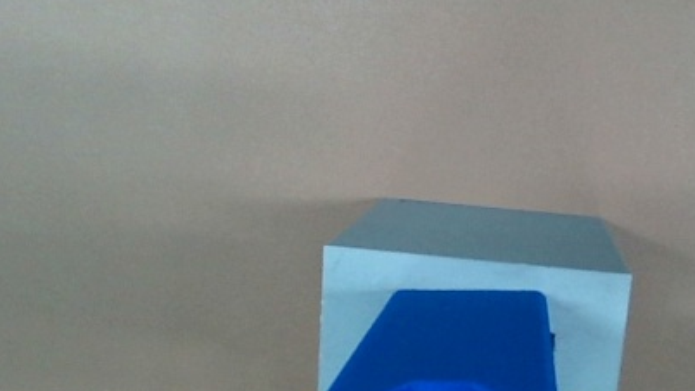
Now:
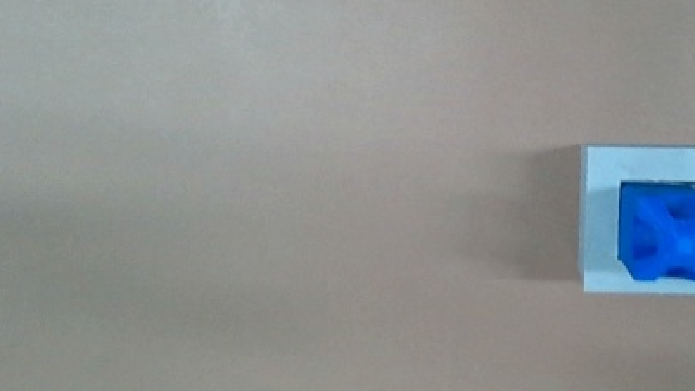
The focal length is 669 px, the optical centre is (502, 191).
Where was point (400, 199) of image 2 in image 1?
[52, 231]
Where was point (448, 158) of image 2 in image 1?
[136, 166]
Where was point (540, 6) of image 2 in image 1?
out of view
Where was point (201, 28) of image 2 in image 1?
out of view
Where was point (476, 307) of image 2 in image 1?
out of view
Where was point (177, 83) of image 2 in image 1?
out of view
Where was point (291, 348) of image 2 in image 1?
out of view
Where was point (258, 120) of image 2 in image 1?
out of view
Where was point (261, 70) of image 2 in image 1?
out of view
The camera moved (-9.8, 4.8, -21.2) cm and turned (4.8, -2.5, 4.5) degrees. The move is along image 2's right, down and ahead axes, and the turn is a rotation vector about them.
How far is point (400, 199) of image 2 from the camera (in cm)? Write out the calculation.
Same point in image 1: (52, 231)
Lens distortion: small
With the camera's turn undone = (52, 231) rotated by (-4.8, 2.5, -4.5) degrees = (95, 319)
Parallax in x = 95 - 400 = -305 px
Pixels from centre = 95 - 502 = -407 px
Depth = (focal length * move right - pixels from centre * move ahead) / parallax = (669 * (-9.8) - (-407) * (-21.2)) / (-305) = (-6556.2 - 8628.4) / (-305) = -15184.6 / (-305) = 49.8 cm
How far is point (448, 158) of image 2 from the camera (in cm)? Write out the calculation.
Same point in image 1: (136, 166)
Lens distortion: small
With the camera's turn undone = (136, 166) rotated by (-4.8, 2.5, -4.5) degrees = (174, 249)
Parallax in x = 174 - 448 = -274 px
Pixels from centre = 174 - 502 = -328 px
Depth = (focal length * move right - pixels from centre * move ahead) / parallax = (669 * (-9.8) - (-328) * (-21.2)) / (-274) = (-6556.2 - 6953.6) / (-274) = -13509.8 / (-274) = 49.3 cm
